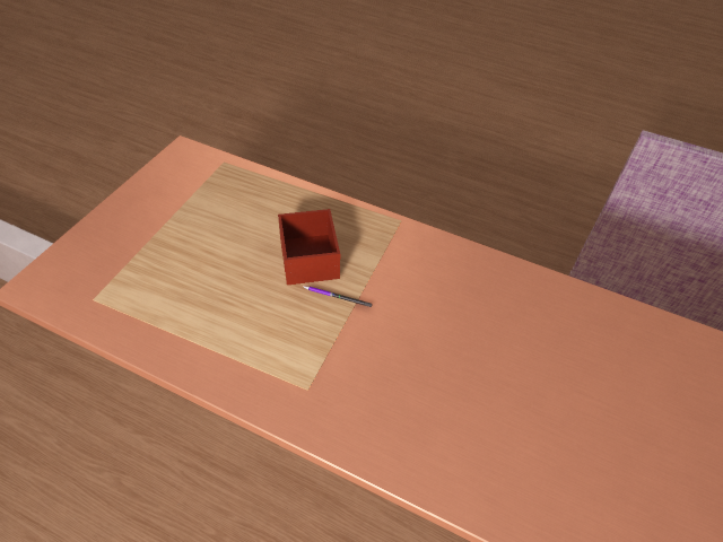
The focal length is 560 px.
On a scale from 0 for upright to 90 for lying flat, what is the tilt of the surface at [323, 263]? around 0 deg
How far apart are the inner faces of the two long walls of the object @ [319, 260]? around 8.9 cm
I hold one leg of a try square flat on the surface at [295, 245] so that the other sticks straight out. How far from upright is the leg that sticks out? around 0 deg
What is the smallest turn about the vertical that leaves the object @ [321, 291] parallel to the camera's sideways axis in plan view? around 17 deg
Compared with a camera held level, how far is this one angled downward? around 50 deg
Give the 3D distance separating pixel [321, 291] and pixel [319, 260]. around 6.1 cm
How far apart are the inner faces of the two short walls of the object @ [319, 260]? around 10.6 cm
